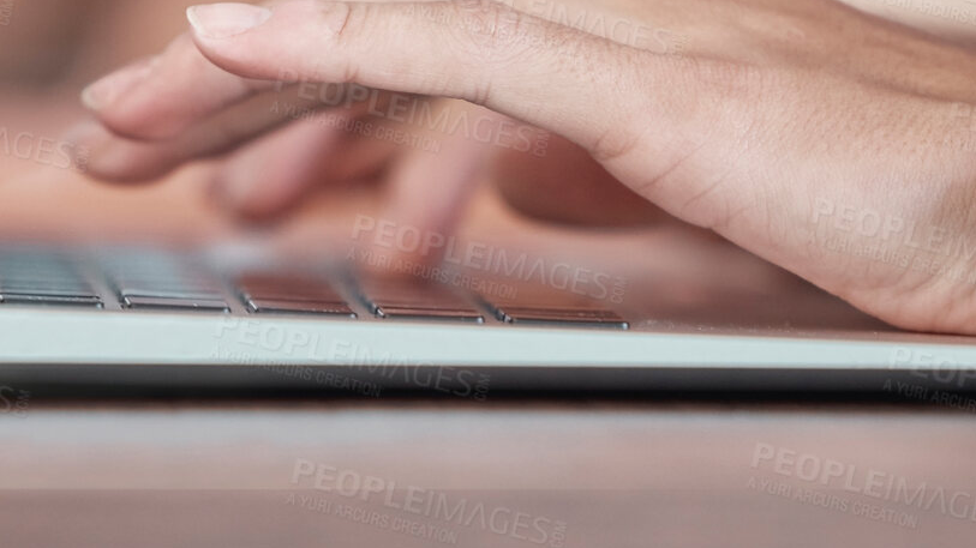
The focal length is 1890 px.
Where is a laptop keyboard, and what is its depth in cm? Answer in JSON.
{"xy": [226, 288], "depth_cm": 24.5}
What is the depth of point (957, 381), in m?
0.239
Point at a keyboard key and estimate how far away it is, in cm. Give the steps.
Pixel: (563, 317)
Edge pixels: (497, 309), (628, 320)
Size in pixels = sqrt((628 - 497)^2 + (320 - 309)^2) = 131 px
True size ≈ 1.7 cm
Depth = focal length * true size / size in pixels = 1890 * 1.7 / 131 = 24.5 cm
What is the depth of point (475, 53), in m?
0.287
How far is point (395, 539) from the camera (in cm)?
19.8
